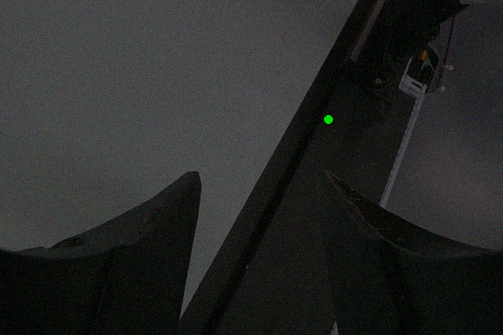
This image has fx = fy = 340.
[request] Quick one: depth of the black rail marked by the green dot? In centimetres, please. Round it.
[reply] approx. 44 cm
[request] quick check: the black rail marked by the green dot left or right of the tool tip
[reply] right
